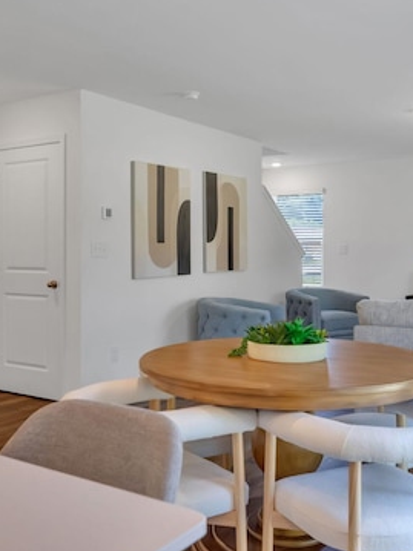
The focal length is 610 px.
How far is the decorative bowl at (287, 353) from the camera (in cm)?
232.2
